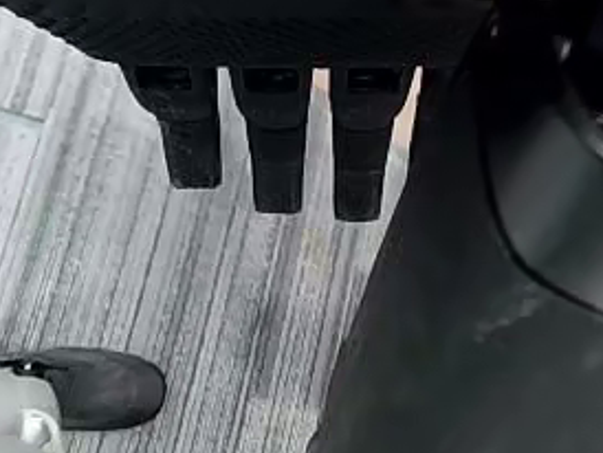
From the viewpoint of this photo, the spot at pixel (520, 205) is 5 centimeters away.
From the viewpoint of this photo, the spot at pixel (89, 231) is 59 centimeters away.
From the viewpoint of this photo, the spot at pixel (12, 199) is 57 centimeters away.
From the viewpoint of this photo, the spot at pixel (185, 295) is 61 centimeters away.
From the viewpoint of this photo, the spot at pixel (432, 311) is 6 centimeters away.
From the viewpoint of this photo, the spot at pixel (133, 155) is 61 centimeters away.
